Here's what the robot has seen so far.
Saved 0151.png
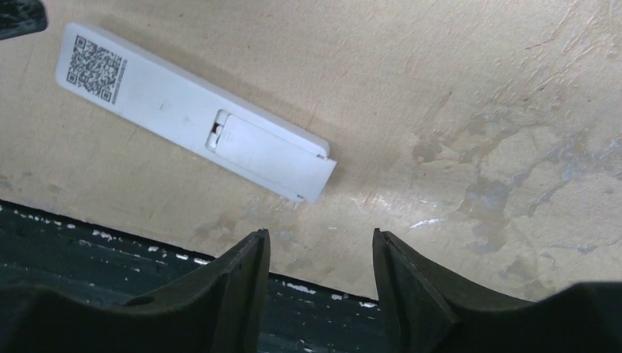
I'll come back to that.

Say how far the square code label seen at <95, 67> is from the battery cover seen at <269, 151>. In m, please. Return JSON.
{"estimate_m": 0.099}

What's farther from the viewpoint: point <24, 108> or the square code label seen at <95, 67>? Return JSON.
{"estimate": "point <24, 108>"}

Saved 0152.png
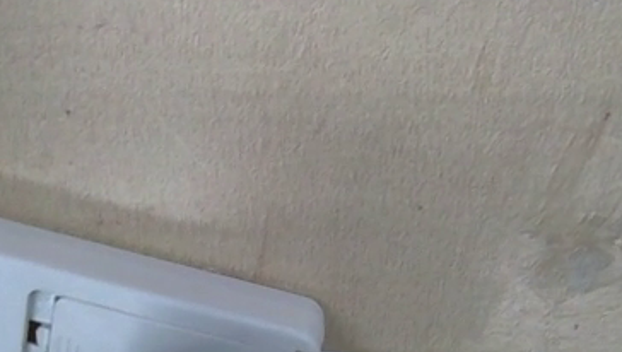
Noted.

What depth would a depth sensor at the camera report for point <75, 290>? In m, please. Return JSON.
{"estimate_m": 0.148}

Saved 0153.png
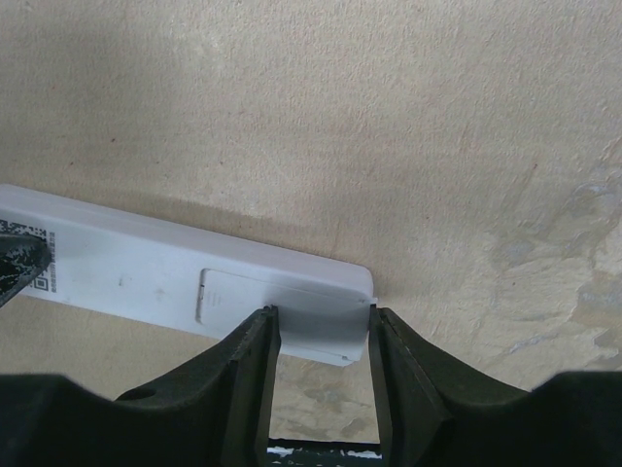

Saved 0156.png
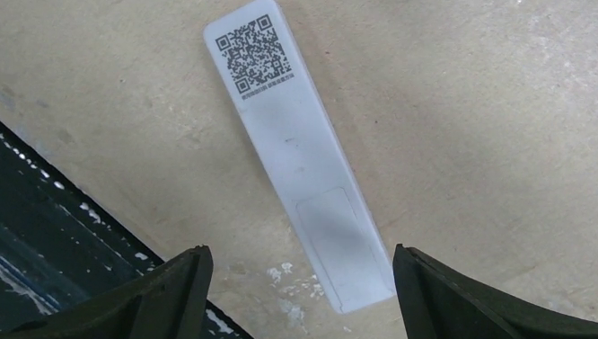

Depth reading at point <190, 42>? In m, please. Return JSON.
{"estimate_m": 0.190}

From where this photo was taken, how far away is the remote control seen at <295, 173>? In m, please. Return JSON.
{"estimate_m": 0.177}

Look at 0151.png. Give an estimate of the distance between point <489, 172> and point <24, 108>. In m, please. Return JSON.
{"estimate_m": 0.282}

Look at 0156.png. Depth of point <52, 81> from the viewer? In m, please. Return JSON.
{"estimate_m": 0.201}

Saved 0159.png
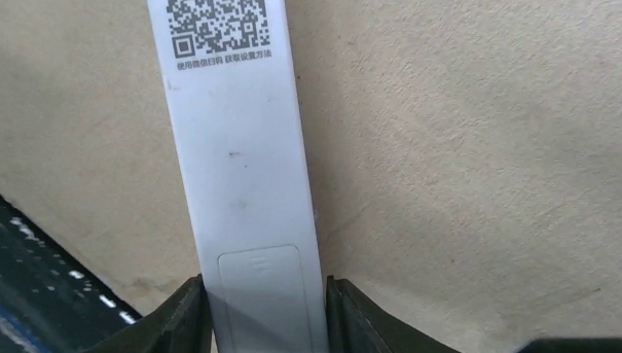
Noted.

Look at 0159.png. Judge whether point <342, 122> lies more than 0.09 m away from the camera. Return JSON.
{"estimate": true}

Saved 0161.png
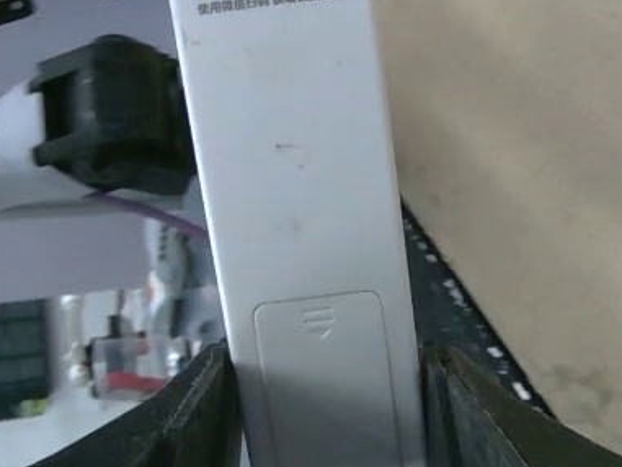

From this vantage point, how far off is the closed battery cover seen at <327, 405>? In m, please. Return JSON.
{"estimate_m": 0.131}

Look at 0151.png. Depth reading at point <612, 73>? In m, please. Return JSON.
{"estimate_m": 0.168}

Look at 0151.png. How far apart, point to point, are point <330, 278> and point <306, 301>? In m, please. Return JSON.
{"estimate_m": 0.023}

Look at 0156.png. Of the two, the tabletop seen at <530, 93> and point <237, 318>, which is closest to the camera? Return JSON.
{"estimate": "tabletop seen at <530, 93>"}

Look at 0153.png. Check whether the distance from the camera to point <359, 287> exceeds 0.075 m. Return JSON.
{"estimate": true}

